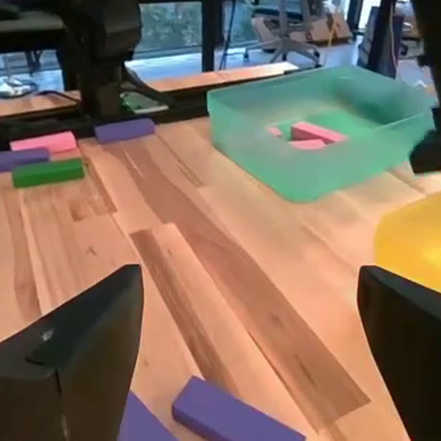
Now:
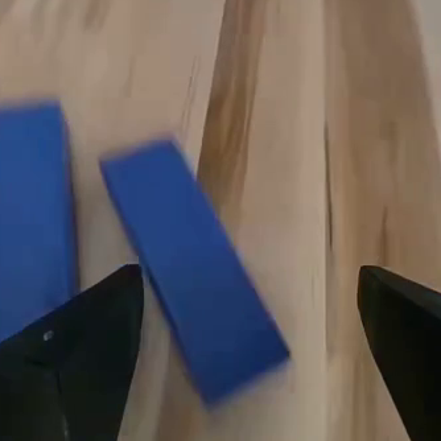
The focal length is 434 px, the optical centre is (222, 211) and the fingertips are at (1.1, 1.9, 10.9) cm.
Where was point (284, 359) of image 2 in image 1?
[305, 440]
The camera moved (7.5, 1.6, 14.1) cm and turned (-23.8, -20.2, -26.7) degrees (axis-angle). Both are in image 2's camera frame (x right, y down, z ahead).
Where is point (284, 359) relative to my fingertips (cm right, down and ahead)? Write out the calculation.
Match in image 1: (305, 440)
Lens distortion: small
Without the rotation = (305, 440) rotated by (23.8, 20.2, 26.7) degrees = (381, 302)
Parallax in x = 381 - 284 = 97 px
Pixels from centre = 381 - 222 = 159 px
Depth = (focal length × move right - pixels from centre × move ahead) / parallax = (434 × 7.5 - 159 × 14.1) / 97 = (3255 - 2241.9) / 97 = 1013.1 / 97 = 10.4 cm
Right of the camera = (x - centre x) × depth / focal length = (284 - 222) × 10.4 / 434 = 1.5 cm
Down from the camera = (y - centre y) × depth / focal length = (359 - 211) × 10.4 / 434 = 3.5 cm
From the fingertips = (right, down, depth) - fingertips = (1.5, 3.5, 10.4) - (1.1, 1.9, 10.9) = (0.4, 1.6, -0.5) cm
Would the fingertips close on that exact spot? maybe
